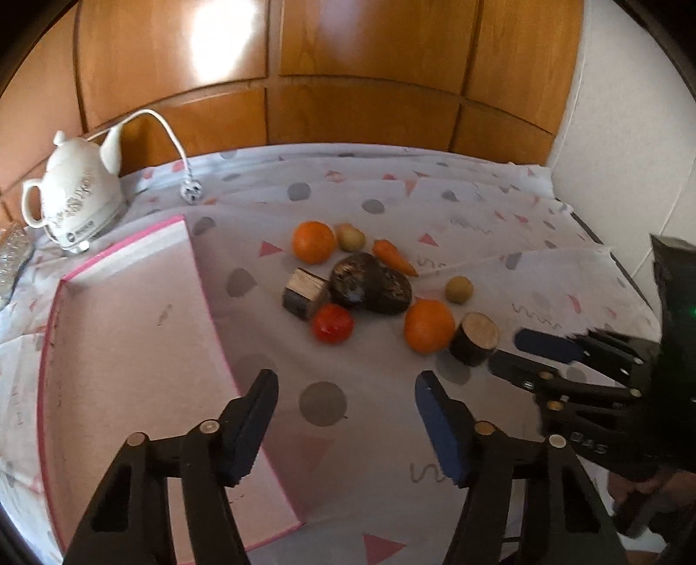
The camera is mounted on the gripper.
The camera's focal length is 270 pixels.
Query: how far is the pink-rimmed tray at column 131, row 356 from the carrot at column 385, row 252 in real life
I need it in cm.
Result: ~25.0 cm.
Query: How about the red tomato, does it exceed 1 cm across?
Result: Yep.
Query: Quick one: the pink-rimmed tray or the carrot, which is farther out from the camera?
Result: The carrot.
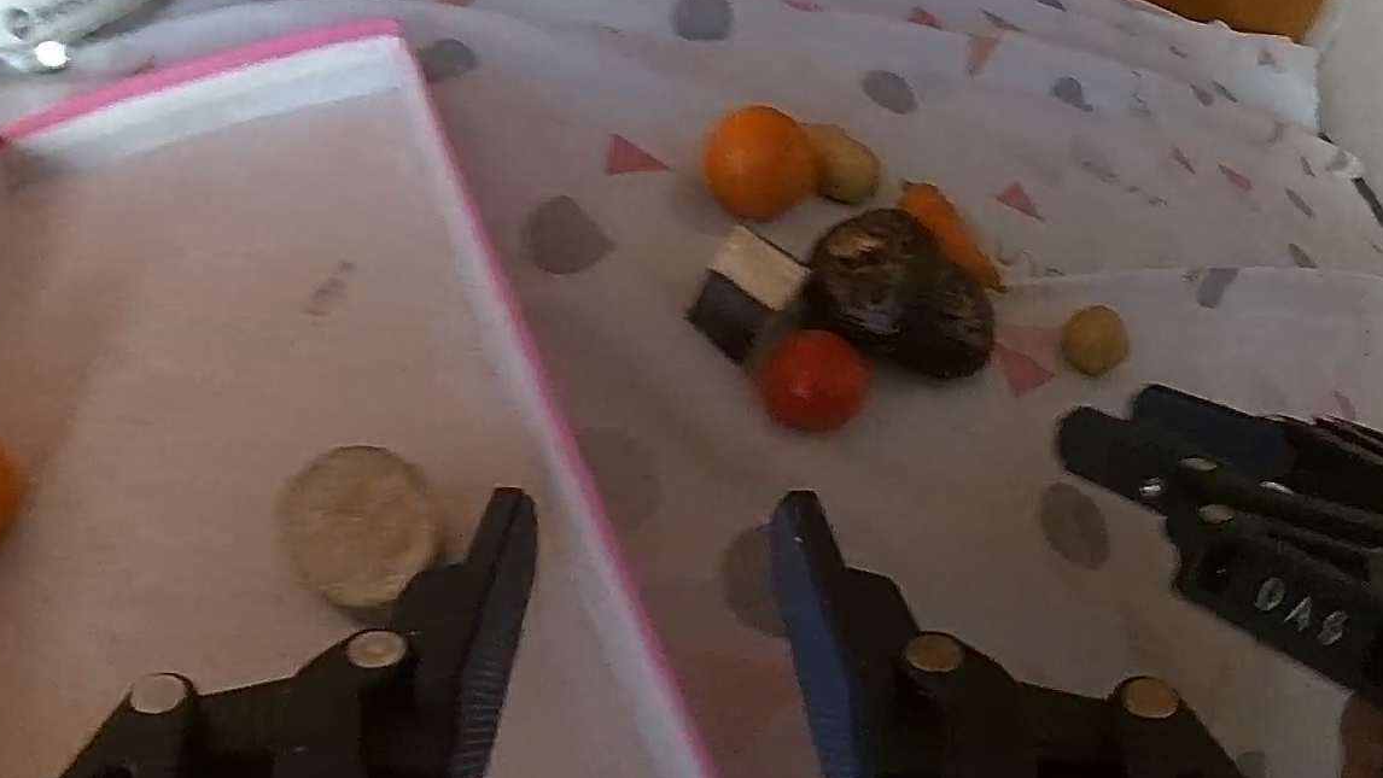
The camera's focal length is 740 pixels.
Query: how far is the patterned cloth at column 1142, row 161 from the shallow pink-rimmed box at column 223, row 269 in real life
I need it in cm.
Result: ~46.1 cm.
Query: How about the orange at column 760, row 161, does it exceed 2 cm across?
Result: Yep.
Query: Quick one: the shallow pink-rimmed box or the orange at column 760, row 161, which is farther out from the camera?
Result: The orange.
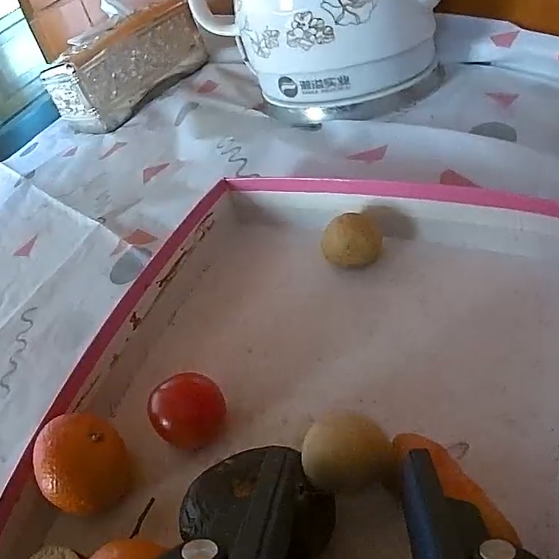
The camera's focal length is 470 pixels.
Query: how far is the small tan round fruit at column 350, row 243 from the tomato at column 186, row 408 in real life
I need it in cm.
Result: ~9.8 cm.
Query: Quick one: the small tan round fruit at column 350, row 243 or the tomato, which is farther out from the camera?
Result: The small tan round fruit.
